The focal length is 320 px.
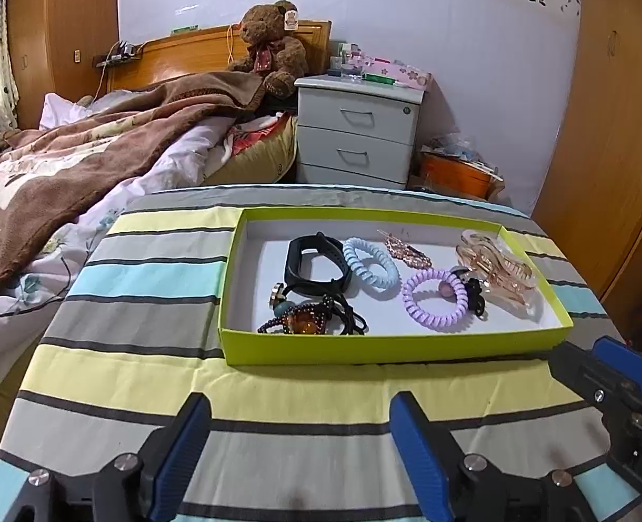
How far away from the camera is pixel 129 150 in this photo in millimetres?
721

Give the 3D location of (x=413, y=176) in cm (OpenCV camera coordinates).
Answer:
(34.5, -32.2, 115.5)

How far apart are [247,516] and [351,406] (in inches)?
3.51

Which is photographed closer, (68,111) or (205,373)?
(205,373)

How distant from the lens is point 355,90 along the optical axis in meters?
0.905

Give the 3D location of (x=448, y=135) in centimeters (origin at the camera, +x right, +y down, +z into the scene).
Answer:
(54.9, -55.8, 125.2)

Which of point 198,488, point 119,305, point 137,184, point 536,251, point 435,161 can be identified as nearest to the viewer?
point 198,488

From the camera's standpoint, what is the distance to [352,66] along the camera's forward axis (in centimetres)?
105.7

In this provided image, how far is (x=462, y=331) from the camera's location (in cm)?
23.4

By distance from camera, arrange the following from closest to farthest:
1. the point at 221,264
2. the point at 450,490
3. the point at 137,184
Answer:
the point at 450,490
the point at 221,264
the point at 137,184

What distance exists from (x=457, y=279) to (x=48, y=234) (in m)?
0.578

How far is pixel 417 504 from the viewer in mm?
131

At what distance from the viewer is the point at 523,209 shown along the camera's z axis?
52.28 inches

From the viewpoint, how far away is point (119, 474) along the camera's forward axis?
0.056 meters

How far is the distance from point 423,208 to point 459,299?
0.186 m

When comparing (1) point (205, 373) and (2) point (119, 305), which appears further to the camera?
(2) point (119, 305)

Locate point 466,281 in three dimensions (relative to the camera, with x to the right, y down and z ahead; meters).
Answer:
(0.123, 0.013, 0.254)

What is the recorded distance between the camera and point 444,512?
0.185 ft

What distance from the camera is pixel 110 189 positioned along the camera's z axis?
52.6cm

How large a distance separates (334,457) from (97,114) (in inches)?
60.09

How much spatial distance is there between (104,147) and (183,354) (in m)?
0.925

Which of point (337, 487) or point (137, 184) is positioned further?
point (137, 184)

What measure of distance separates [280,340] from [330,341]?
2.9cm
